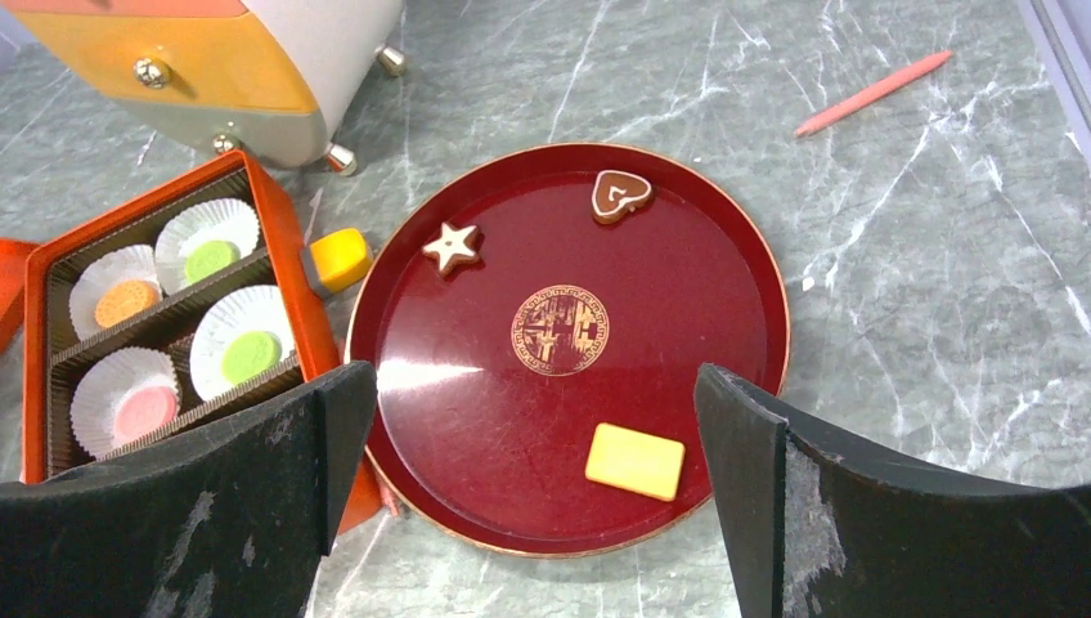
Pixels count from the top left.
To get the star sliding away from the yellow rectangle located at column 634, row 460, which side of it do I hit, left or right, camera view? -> right
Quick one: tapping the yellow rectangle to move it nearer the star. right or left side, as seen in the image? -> right
